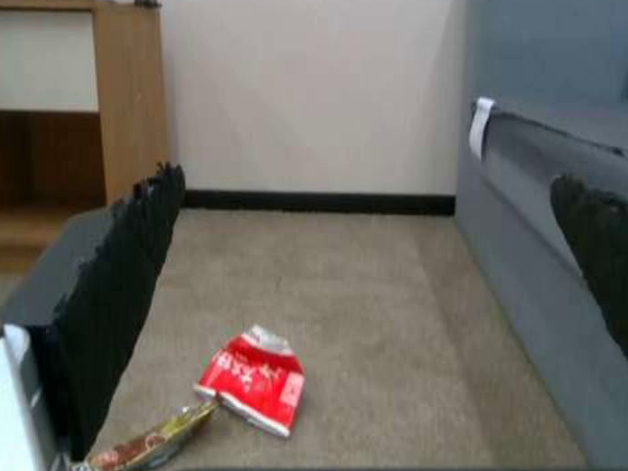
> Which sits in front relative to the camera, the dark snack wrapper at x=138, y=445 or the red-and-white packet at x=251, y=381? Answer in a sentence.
The dark snack wrapper is closest.
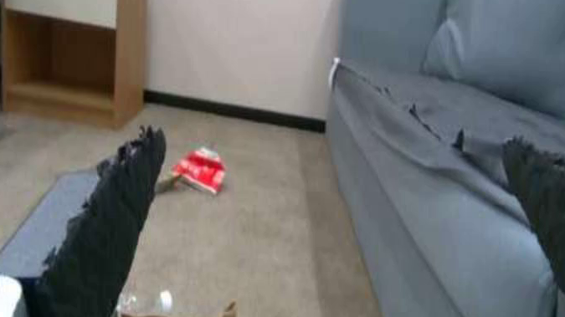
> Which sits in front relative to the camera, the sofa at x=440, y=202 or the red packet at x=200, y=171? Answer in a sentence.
The sofa is closest.
